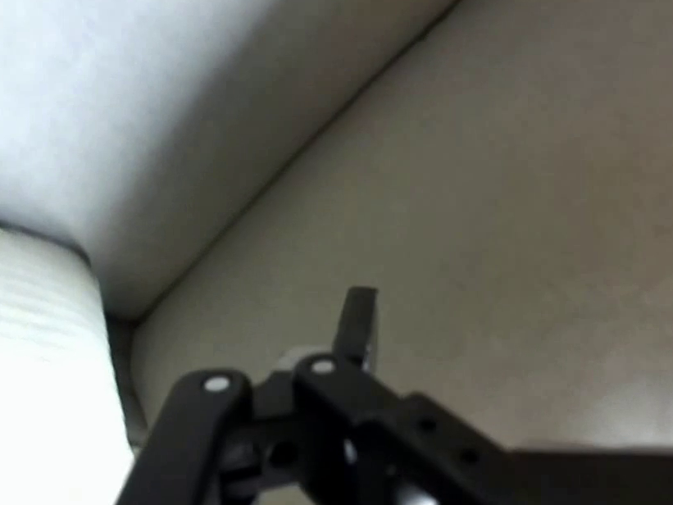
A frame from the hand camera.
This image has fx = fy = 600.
Input: Is it the case that the point at <331, 159> is closer to the camera than the point at <595, 458>?
Output: no
Input: Is it the case that the point at <125, 302> is closer to the camera than the point at <639, 493>?
Output: no
Input: Is it the case that the point at <162, 29> is closer to the camera than the point at <408, 443>?
Output: no
Input: Estimate the distance that separates the point at <639, 493> and the point at <162, 29>.
Output: 18.6 in
Input: What is the depth value of the point at <627, 458>?
Output: 3.5 in
